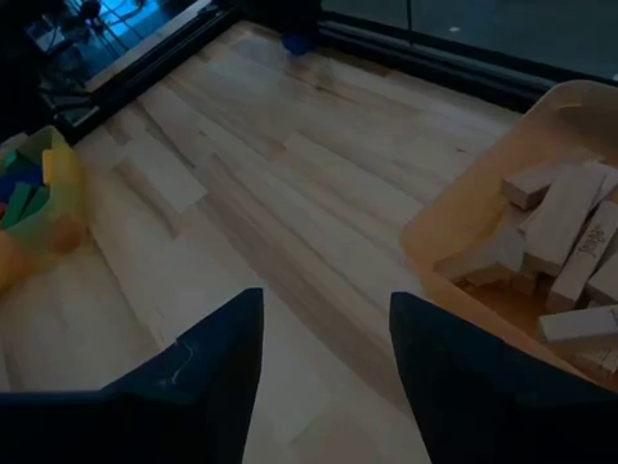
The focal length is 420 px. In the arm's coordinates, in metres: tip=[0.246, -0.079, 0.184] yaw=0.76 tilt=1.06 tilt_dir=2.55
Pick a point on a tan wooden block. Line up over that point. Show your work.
Tan wooden block: pixel (552, 231)
Where the gripper would land: (429, 449)
Error right in the image ≈ 0.099 m
Error up in the image ≈ 0.104 m
Image right, in the arm's axes = (cos(yaw), sin(yaw)) = (cos(0.76), sin(0.76)) = (0.725, 0.689)
Image up, in the arm's axes = (-sin(yaw), cos(yaw)) = (-0.689, 0.725)
Move = error right · image right + error up · image up = 0.099 · (0.725, 0.689) + 0.104 · (-0.689, 0.725) = (0.000, 0.144) m
Goal = tip + move = (0.246, -0.079) + (0.000, 0.144) = (0.246, 0.065) m
Distance to move = √(0.000² + 0.144²) = 0.144 m
Already lined up (within 0.02 m)? 0.144 ≥ 0.02, so no
